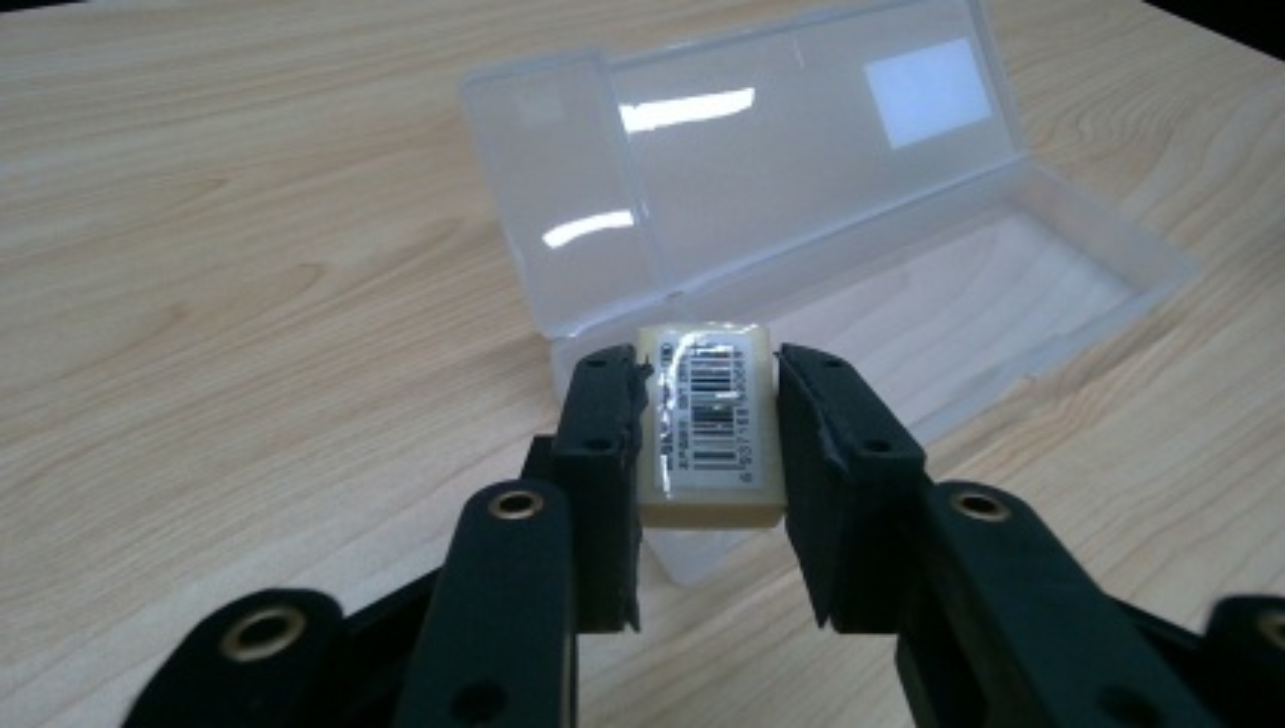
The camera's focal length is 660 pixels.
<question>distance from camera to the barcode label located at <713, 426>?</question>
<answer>The camera is 10.1 centimetres from the barcode label located at <713, 426>.</answer>
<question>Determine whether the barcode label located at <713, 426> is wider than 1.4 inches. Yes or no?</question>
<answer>No</answer>
